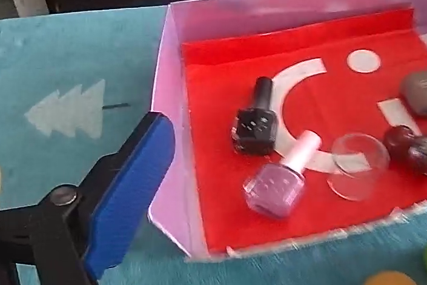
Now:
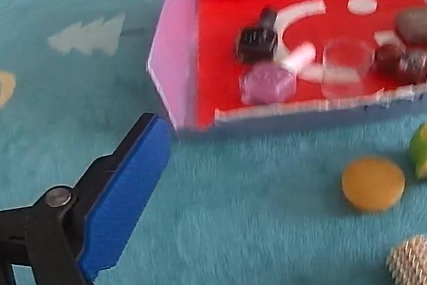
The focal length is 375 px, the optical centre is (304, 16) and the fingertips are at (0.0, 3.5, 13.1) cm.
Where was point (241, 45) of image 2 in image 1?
[239, 134]
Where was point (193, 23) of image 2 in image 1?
[182, 96]
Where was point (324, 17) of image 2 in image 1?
[324, 79]
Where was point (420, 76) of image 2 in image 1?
out of view
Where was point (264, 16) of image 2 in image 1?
[260, 90]
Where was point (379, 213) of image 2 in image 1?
out of view
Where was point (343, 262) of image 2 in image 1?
out of view
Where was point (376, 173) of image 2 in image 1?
out of view
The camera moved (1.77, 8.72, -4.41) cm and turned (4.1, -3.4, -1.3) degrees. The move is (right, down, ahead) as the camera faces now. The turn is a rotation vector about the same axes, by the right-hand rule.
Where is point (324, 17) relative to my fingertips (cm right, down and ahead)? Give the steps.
In image 1: (324, 79)
Lens distortion: small
With the camera's turn undone = (324, 79) rotated by (-4.1, 3.4, 1.3) degrees = (345, 108)
Disparity in y = 108 - 17 = 91 px
Pixels from centre = 108 - 16 = 92 px
Depth = (focal length × move down - pixels from centre × move ahead) / disparity = (375 × 8.72 - 92 × (-4.41)) / 91 = (3270 - (-405.72)) / 91 = 3675.72 / 91 = 40.4 cm
Right of the camera = (x - centre x) × depth / focal length = (324 - 304) × 40.4 / 375 = 2.2 cm
Down from the camera = (y - centre y) × depth / focal length = (17 - 16) × 40.4 / 375 = 0.1 cm
From the fingertips = (right, down, depth) - fingertips = (2.2, 0.1, 40.4) - (0.0, 3.5, 13.1) = (2.2, -3.4, 27.3) cm
Between the fingers? no
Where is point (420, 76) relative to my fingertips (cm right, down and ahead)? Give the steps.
In image 1: out of view, so can't triangulate
Depth ≈ 28.4 cm
Right of the camera ≈ 9.2 cm
Down from the camera ≈ 4.8 cm
From the fingertips = (right, down, depth) - fingertips = (9.2, 4.8, 28.4) - (0.0, 3.5, 13.1) = (9.2, 1.3, 15.3) cm
Between the fingers? no
